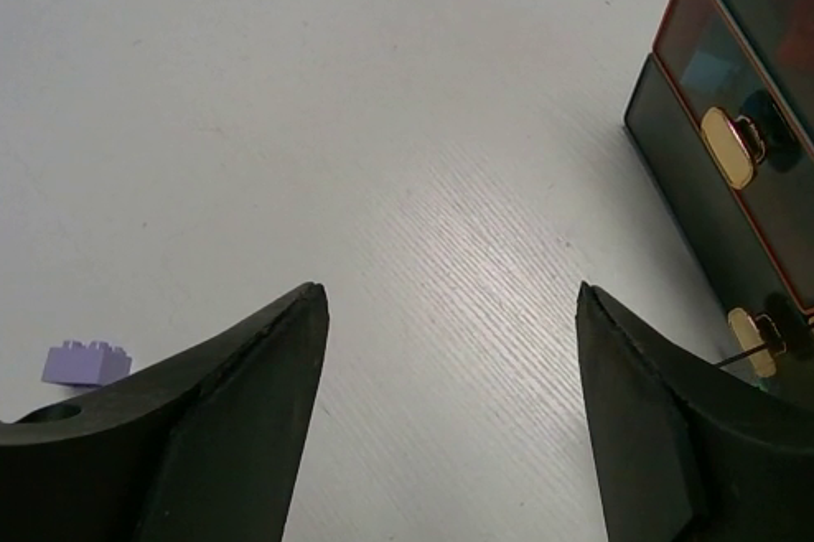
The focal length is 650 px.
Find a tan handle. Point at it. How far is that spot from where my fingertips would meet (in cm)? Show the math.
Where the fingertips would meet: at (450, 300), depth ≈ 14.9 cm
Tan handle: at (735, 144), depth ≈ 29.0 cm
Ahead = object depth - fingertip depth = 29.0 - 14.9 = 14.1 cm
Right of the fingertips ≈ 12.2 cm
Down from the fingertips ≈ -5.5 cm
Distance = sqrt(ahead^2 + right^2 + down^2) = sqrt(14.1^2 + 12.2^2 + (-5.5)^2) = 19.4 cm
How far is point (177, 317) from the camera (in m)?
0.395
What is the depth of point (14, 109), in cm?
44.7
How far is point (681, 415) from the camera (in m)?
0.080
